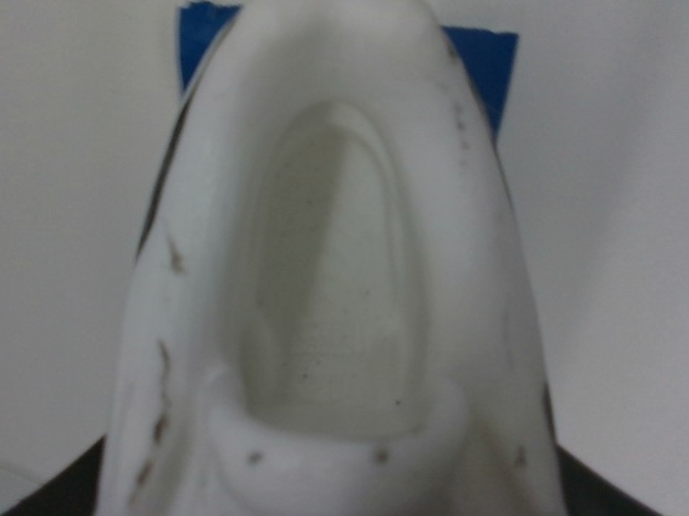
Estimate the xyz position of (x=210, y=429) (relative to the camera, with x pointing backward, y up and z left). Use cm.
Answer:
(-9.6, -2.6, 2.0)

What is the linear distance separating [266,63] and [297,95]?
0.01m

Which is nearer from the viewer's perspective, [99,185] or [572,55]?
[572,55]

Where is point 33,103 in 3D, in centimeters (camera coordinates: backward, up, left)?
(-25.8, 6.3, 12.7)

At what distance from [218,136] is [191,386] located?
0.05 metres

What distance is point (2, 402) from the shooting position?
13.86 inches

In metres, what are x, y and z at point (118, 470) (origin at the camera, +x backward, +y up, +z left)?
(-0.093, -0.031, 0.033)

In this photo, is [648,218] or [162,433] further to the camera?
[648,218]

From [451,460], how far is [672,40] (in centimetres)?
17.9

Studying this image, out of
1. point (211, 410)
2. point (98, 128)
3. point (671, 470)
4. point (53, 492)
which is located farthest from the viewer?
point (671, 470)

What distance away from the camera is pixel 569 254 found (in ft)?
0.83

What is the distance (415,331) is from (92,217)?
0.19 metres

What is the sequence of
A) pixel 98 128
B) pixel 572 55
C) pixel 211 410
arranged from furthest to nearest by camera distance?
pixel 98 128 → pixel 572 55 → pixel 211 410

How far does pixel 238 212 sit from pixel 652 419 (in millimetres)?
226

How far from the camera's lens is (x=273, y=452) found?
0.300ft

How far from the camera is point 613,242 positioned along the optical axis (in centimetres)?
24.9

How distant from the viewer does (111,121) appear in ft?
0.83

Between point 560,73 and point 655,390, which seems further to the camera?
point 655,390

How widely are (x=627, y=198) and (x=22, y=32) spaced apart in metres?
0.23

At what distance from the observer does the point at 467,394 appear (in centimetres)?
11.6

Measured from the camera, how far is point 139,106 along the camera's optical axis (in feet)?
0.82

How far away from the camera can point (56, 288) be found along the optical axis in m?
0.31

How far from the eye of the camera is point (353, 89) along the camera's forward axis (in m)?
0.15
